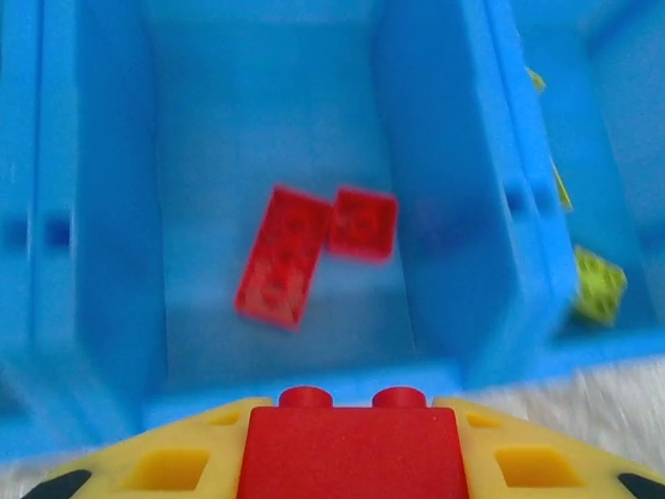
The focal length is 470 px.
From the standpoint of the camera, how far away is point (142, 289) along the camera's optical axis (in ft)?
0.656

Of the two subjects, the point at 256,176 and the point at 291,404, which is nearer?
the point at 291,404

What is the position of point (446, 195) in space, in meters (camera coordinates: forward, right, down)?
(0.198, 0.048, -0.023)

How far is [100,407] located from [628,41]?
13.22 inches

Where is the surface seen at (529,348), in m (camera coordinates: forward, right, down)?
(0.174, 0.074, 0.037)

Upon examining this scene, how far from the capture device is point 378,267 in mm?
258

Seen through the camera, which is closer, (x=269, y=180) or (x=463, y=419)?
(x=463, y=419)

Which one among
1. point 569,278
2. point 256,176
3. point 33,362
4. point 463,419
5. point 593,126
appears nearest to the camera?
point 463,419

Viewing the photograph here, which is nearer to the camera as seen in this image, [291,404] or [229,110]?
[291,404]

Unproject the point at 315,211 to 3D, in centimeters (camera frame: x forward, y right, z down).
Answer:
(23.8, -0.8, -1.9)

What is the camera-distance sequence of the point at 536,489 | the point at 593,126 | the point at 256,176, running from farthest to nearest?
the point at 593,126 > the point at 256,176 > the point at 536,489

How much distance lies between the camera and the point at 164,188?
0.826ft

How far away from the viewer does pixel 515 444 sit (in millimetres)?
69

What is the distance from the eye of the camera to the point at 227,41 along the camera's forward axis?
0.277 m

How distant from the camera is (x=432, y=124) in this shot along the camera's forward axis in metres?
0.208

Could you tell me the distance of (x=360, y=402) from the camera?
19.0 centimetres

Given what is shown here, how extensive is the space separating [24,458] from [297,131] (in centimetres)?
19.6

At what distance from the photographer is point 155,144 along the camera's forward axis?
0.255 metres

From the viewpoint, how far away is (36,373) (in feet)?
0.430

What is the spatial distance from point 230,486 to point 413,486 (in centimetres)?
2.4

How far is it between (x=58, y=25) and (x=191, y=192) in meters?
0.113

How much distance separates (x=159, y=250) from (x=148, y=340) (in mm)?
53
